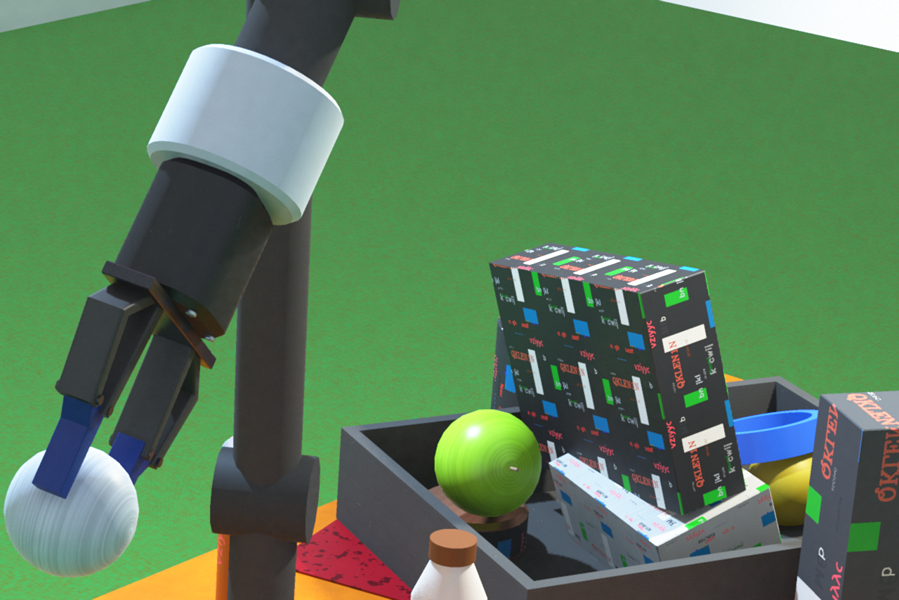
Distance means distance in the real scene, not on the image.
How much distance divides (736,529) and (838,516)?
12.2 cm

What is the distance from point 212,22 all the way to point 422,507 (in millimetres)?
4881

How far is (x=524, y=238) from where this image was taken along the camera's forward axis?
15.989 feet

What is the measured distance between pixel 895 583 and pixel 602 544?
25.2 centimetres

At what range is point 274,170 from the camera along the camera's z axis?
42.18 inches

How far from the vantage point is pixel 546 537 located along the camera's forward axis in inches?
74.57

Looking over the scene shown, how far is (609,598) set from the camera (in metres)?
1.67

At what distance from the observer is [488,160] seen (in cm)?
540.7

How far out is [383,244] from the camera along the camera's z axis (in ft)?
15.65

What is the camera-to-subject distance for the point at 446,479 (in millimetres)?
1788

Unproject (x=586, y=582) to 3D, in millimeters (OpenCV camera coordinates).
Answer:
(91, 188, 1653)

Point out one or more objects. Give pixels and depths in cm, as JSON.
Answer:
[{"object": "ball", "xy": [73, 520], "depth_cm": 103.2}]

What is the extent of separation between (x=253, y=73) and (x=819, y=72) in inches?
217.02

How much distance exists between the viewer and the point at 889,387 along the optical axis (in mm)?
4200

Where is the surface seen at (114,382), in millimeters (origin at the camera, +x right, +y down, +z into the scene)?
(-140, 35, 1037)

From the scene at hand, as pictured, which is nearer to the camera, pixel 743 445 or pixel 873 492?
pixel 873 492

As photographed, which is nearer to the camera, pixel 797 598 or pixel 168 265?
pixel 168 265

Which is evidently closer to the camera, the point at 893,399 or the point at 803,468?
the point at 893,399
